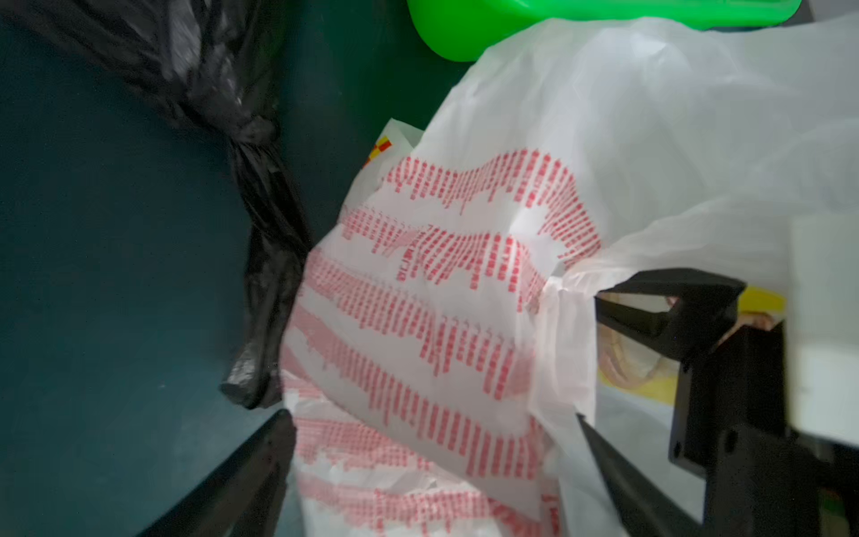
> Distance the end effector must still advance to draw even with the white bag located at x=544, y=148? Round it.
0.04 metres
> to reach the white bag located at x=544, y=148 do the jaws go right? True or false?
True
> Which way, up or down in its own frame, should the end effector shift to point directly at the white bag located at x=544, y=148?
Up
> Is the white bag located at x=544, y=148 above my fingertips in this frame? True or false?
True
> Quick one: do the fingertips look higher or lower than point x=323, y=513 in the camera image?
Higher
